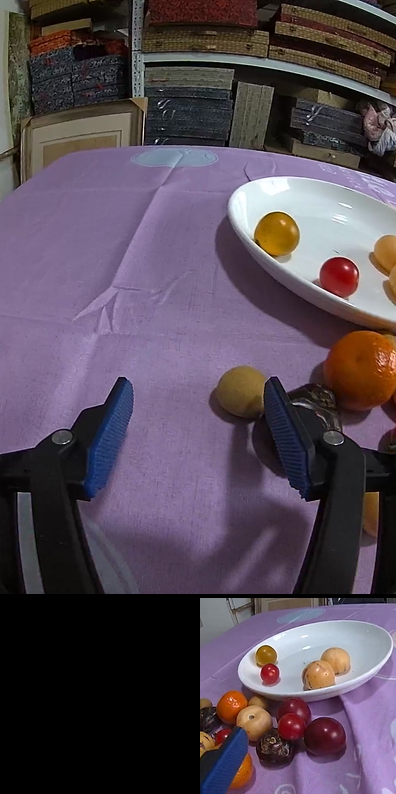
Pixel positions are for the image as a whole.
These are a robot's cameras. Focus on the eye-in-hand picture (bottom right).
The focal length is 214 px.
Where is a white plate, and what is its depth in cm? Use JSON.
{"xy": [363, 641], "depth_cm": 38.5}
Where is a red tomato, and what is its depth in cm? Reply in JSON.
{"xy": [270, 673], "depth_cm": 30.9}
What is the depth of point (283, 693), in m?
0.243
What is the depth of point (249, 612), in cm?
167.0
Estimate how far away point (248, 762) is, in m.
0.179
